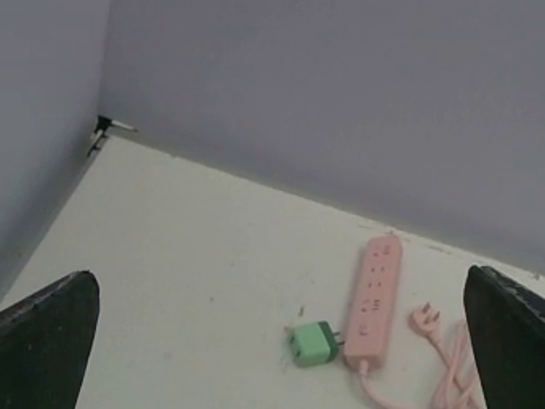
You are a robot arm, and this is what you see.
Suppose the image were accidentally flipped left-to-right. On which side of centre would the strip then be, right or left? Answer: left
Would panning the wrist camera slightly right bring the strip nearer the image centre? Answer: yes
